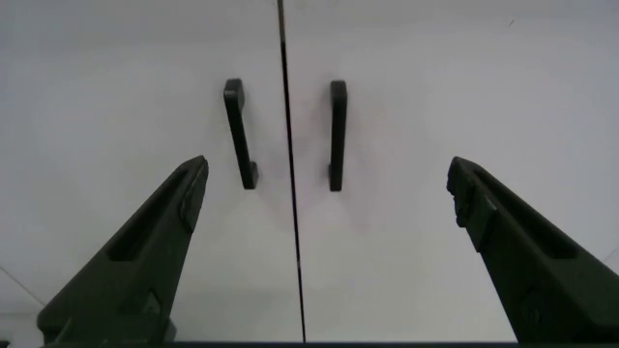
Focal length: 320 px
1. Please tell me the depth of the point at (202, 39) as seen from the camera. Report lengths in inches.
It's 8.3 in away.
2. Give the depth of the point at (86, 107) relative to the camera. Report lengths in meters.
0.246 m, roughly.
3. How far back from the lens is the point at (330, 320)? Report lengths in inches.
Close to 19.4 in.
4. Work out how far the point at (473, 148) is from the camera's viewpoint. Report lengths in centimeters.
Approximately 27.8 cm.
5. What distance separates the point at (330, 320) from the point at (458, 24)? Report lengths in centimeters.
Around 43.9 cm.
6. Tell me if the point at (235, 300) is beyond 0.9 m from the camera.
no
